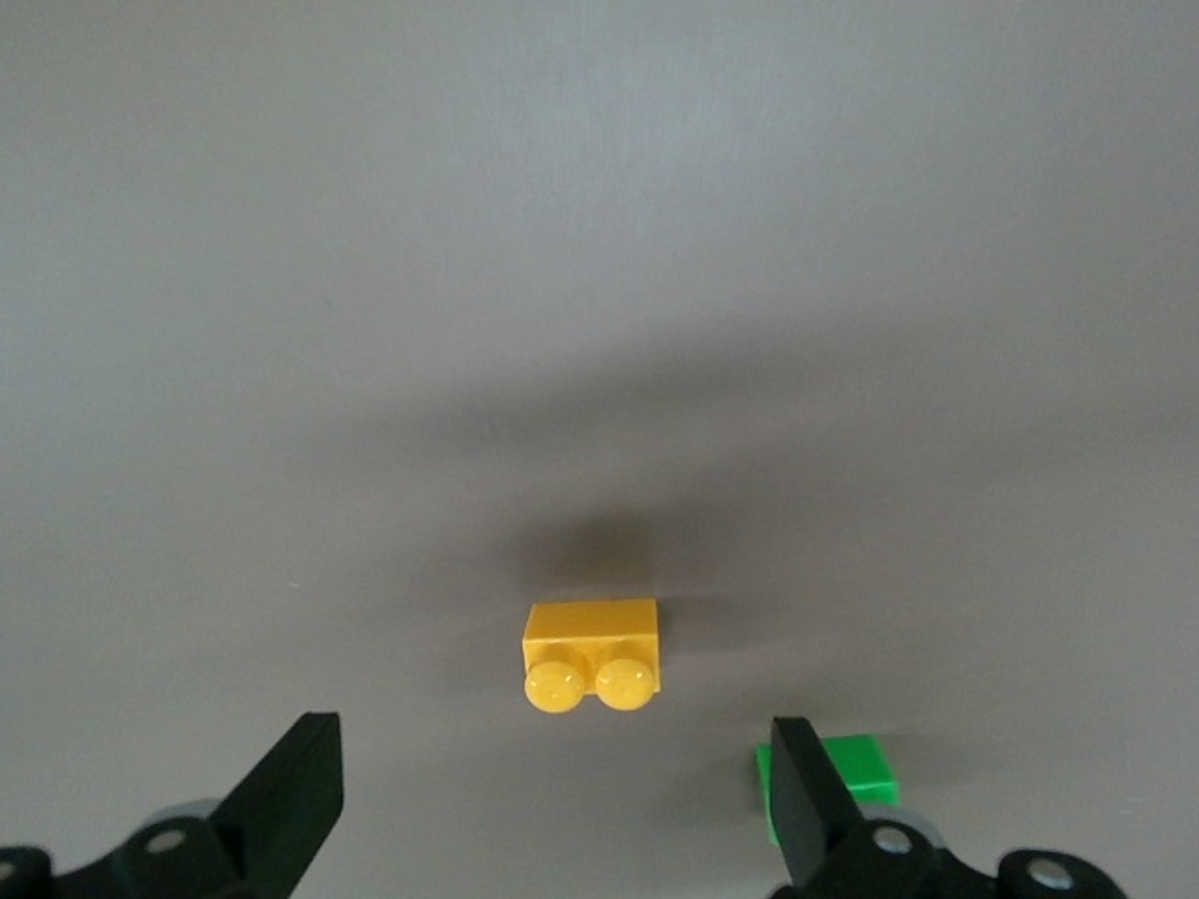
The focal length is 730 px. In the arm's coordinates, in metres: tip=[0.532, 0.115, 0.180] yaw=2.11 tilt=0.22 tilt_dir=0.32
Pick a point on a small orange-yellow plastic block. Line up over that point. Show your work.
Small orange-yellow plastic block: pixel (589, 647)
Where the gripper would land: (601, 471)
Offset right in the image: about -0.005 m
Offset up in the image: about -0.068 m
Image right, in the arm's axes = (cos(yaw), sin(yaw)) = (cos(2.11), sin(2.11)) = (-0.513, 0.858)
Image up, in the arm's axes = (-sin(yaw), cos(yaw)) = (-0.858, -0.513)
Move = offset right * image right + offset up * image up = -0.005 * (-0.513, 0.858) + (-0.068) * (-0.858, -0.513) = (0.061, 0.031) m
Target = tip + move = (0.532, 0.115) + (0.061, 0.031) = (0.593, 0.146) m
Length of the move = sqrt(0.061^2 + 0.031^2) = 0.068 m
Lined up before the move (within 0.02 m)? 0.068 >= 0.02, so no
